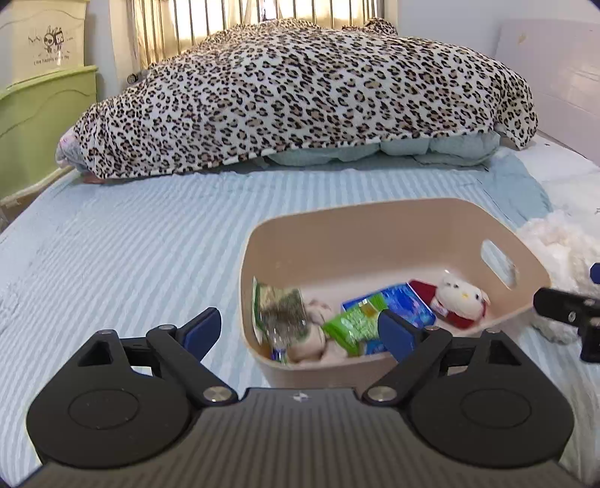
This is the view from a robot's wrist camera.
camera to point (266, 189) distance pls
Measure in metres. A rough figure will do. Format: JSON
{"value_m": 0.62}
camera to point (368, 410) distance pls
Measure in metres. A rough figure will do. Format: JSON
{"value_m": 0.05}
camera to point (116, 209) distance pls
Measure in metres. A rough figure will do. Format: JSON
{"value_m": 0.59}
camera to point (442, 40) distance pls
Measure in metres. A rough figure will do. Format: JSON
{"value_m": 0.94}
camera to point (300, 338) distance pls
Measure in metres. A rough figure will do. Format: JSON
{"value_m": 0.24}
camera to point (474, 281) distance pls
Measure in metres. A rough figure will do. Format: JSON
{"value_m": 0.33}
